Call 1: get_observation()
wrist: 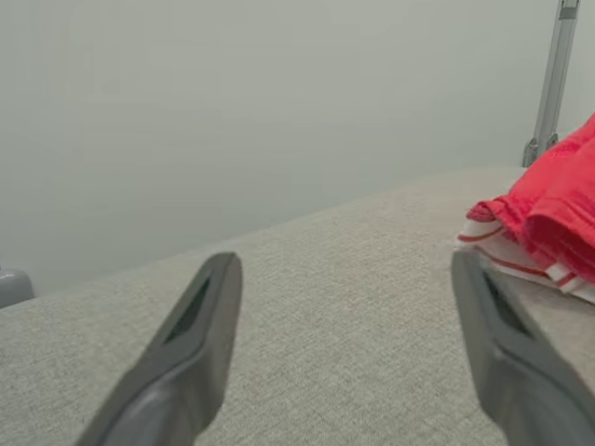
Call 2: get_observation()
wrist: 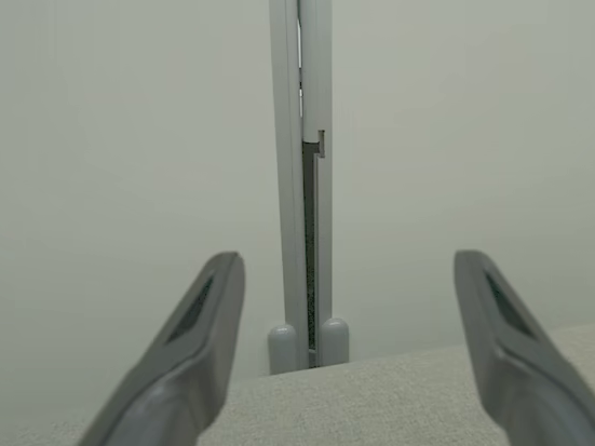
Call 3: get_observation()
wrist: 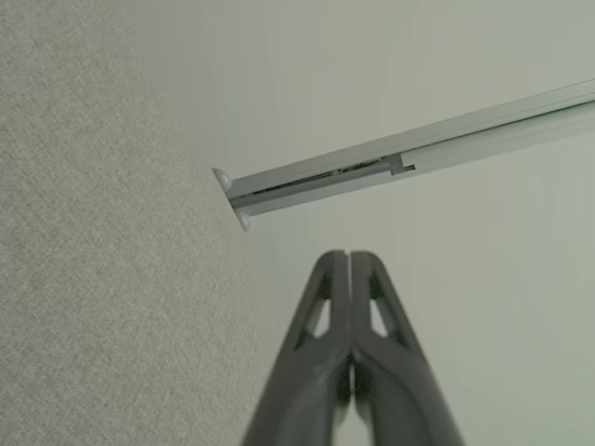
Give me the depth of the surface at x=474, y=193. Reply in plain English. Maybe 29.6 inches.
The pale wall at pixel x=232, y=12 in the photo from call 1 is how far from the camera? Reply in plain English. About 24.7 inches from the camera.
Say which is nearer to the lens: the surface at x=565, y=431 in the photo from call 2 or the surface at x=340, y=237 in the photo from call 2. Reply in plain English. The surface at x=565, y=431 in the photo from call 2 is nearer the lens.
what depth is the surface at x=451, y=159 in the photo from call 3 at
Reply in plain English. I'd estimate 28.9 inches.
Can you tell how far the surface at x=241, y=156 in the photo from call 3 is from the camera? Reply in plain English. Approximately 30.1 inches.
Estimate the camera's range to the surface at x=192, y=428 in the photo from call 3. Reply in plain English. Close to 11.2 inches.
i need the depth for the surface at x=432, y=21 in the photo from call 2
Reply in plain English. Depth: 25.0 inches.
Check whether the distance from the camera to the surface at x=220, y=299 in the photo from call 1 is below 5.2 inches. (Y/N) Y
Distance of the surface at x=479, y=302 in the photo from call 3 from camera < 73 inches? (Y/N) Y
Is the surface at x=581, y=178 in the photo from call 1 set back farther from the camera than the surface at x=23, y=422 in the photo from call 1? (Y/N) Y
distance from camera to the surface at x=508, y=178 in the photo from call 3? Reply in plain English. Its depth is about 28.9 inches.
